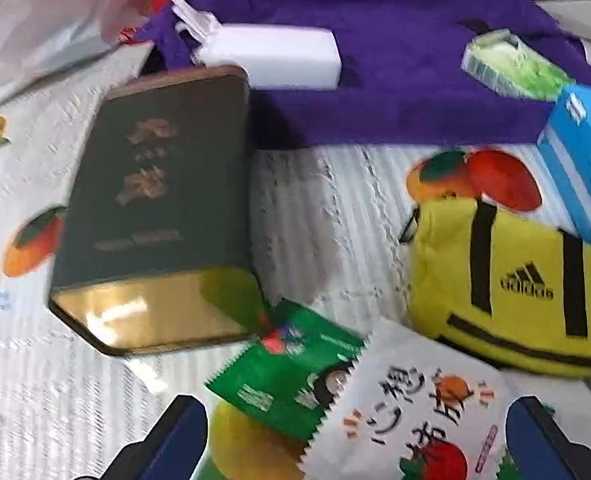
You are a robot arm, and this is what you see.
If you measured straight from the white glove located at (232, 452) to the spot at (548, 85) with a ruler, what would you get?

not in the image

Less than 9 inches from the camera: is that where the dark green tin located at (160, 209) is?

yep

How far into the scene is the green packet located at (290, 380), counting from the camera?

about 6.2 inches

